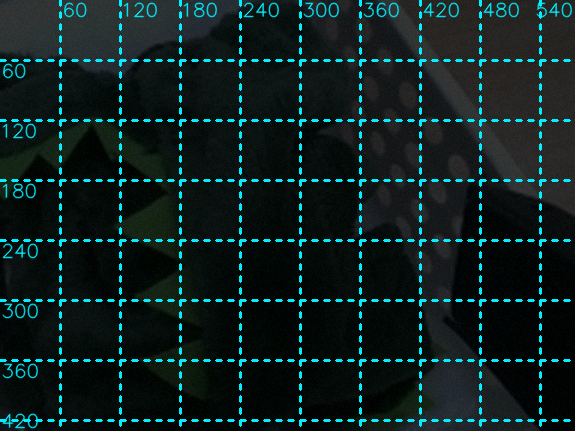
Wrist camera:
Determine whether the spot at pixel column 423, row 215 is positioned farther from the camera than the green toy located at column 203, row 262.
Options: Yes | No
Yes

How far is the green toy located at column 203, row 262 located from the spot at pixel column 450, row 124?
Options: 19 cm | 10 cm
10 cm

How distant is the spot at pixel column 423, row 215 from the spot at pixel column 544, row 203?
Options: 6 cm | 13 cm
13 cm

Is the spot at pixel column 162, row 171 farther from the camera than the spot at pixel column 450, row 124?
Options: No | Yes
No

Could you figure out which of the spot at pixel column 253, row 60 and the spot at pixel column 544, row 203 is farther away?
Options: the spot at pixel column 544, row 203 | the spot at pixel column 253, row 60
the spot at pixel column 253, row 60

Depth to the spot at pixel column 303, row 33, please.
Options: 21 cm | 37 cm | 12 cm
21 cm

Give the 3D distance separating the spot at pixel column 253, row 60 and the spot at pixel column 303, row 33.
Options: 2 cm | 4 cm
2 cm

